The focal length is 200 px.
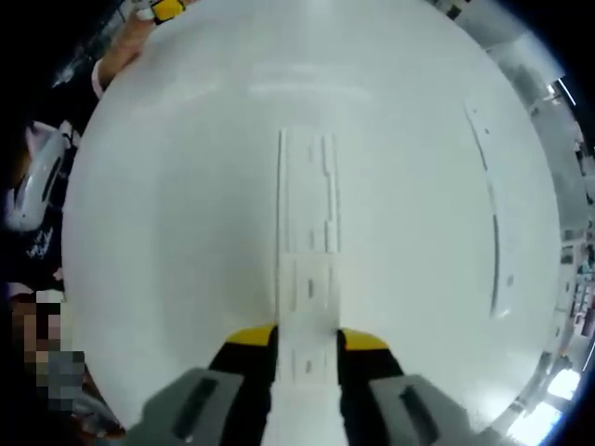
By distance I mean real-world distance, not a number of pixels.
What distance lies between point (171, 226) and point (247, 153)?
0.244 feet

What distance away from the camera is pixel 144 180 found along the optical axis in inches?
4.54

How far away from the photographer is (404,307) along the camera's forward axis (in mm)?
125

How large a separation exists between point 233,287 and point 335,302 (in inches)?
2.54

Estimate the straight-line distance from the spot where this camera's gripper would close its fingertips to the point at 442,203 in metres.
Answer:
0.13

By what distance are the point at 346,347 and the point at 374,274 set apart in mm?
57

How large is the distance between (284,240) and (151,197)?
0.11 metres

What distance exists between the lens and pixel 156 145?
117 millimetres

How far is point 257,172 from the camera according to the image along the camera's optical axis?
0.401 ft

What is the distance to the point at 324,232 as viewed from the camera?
123 mm

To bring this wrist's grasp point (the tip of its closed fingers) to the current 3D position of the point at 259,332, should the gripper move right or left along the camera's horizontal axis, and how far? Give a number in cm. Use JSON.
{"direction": "left", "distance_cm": 3.4}

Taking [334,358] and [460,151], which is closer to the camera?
[334,358]

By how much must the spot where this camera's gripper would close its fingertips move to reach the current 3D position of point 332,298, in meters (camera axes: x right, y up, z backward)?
(0.007, 0.018, 0.014)

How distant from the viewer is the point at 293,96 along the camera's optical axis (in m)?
0.13

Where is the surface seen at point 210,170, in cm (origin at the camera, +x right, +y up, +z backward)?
(-6.4, 4.7, -12.0)

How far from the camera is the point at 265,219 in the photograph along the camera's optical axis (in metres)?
0.12

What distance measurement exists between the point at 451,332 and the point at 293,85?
10.30 inches

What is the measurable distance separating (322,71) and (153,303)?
0.24 m

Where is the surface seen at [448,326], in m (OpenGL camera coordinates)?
(0.132, -0.081, -0.127)

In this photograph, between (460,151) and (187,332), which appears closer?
(187,332)

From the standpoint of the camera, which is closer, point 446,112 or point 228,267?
point 228,267

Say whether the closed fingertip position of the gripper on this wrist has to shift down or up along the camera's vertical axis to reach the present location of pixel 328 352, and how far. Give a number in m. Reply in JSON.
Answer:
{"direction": "down", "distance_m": 0.019}

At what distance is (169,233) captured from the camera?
0.379ft

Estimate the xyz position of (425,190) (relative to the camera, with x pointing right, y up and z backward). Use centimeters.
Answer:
(9.8, 3.7, -13.1)

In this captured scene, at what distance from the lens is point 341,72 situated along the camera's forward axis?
0.13 metres
